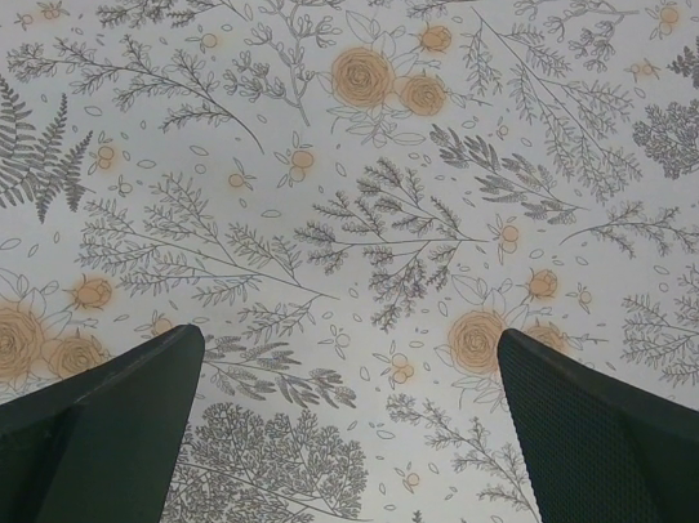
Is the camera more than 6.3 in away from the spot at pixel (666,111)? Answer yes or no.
yes
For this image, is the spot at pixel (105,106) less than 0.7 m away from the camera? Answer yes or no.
yes
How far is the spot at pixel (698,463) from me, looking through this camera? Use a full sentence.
The spot at pixel (698,463) has a depth from the camera of 63 mm.
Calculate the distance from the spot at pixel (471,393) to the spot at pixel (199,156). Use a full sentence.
The vector from the spot at pixel (471,393) to the spot at pixel (199,156) has a length of 220 mm.
